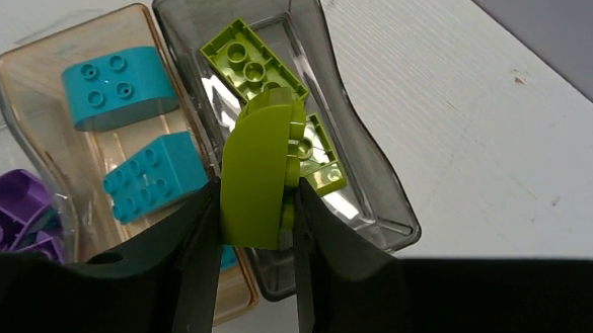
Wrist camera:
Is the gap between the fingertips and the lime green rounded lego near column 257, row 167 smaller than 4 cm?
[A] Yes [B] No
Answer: [A]
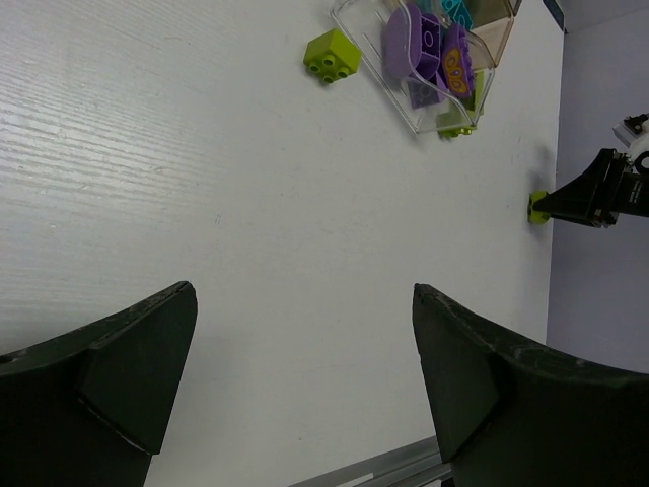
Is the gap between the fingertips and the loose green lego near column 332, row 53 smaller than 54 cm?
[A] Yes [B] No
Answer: [A]
